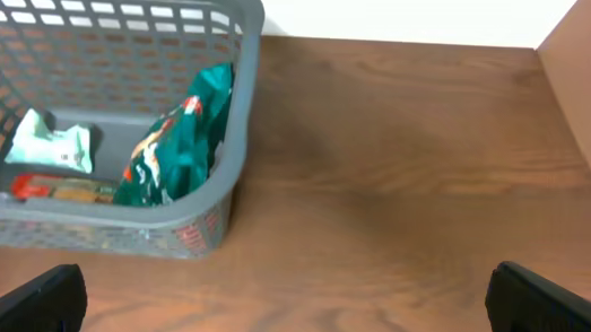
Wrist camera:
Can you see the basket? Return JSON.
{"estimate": true}
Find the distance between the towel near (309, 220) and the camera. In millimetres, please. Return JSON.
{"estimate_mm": null}
